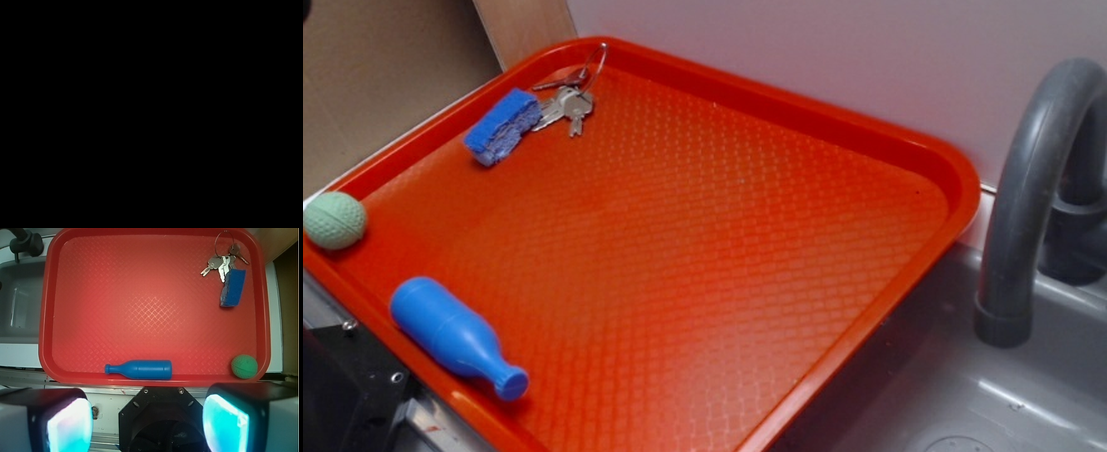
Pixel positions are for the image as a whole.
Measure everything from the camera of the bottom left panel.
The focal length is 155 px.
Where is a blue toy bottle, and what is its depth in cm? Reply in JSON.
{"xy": [139, 369], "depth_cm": 26.1}
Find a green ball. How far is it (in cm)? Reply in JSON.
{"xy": [245, 366], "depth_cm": 25.9}
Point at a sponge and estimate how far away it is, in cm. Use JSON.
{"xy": [233, 287], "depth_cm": 26.4}
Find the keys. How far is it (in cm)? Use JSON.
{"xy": [224, 261], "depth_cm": 28.4}
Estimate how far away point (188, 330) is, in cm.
28.5
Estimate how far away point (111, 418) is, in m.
0.283
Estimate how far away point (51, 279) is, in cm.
29.3
